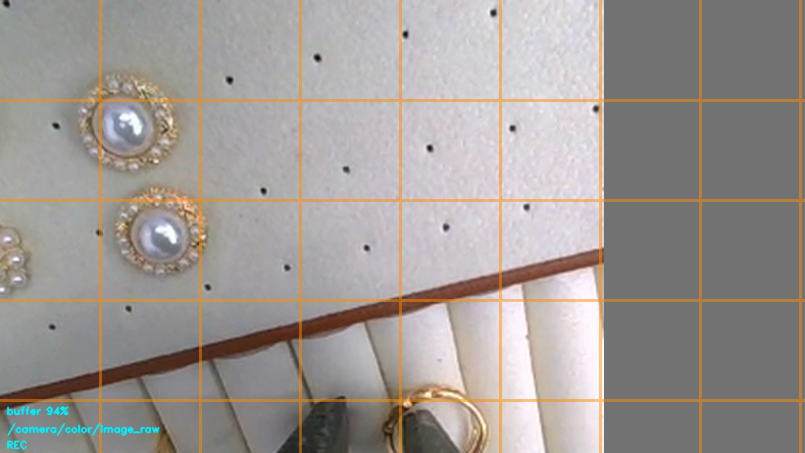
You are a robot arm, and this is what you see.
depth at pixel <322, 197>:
134mm.
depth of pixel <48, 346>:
143mm.
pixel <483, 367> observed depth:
145mm.
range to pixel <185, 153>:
132mm.
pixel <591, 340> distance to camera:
142mm.
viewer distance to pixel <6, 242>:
137mm.
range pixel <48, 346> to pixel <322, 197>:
57mm.
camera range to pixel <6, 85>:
130mm.
